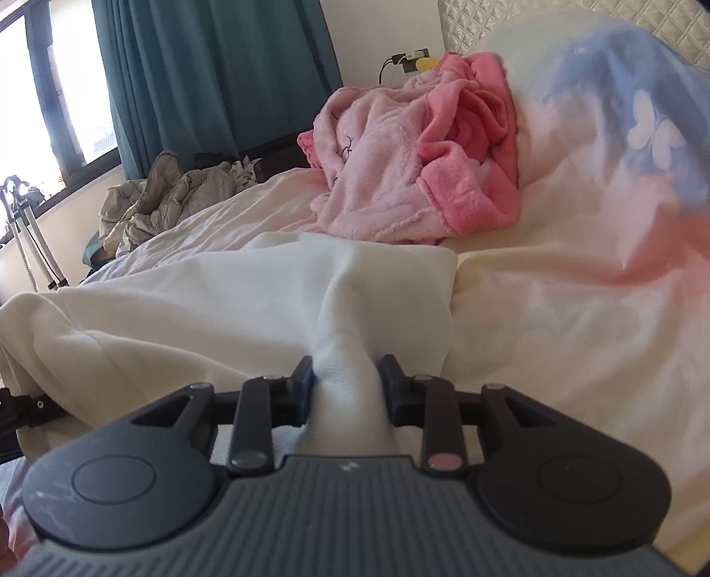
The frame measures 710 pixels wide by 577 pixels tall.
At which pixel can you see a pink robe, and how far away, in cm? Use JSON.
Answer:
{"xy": [399, 177], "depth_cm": 30.9}

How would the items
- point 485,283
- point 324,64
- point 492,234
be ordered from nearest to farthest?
point 485,283
point 492,234
point 324,64

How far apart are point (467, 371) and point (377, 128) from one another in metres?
0.298

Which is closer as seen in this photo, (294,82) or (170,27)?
(170,27)

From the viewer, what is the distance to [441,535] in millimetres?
38

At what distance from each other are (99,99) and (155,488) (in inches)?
80.10

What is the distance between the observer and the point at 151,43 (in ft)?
3.493

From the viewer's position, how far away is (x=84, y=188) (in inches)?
49.47

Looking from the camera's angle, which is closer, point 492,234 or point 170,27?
point 492,234

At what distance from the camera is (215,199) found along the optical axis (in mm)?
1088

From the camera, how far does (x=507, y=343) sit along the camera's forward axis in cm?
17.3

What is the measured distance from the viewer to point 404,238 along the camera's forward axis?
0.293m

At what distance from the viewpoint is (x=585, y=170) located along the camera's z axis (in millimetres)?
232

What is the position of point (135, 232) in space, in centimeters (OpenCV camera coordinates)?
(-77.1, -19.4, 101.6)

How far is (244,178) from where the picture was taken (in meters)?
1.245

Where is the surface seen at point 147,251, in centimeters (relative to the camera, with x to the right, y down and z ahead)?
(-36.7, -6.4, 52.8)

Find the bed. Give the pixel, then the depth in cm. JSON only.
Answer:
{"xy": [554, 310], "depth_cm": 17.7}

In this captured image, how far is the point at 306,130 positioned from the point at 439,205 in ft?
5.328

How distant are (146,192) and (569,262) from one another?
4.180ft
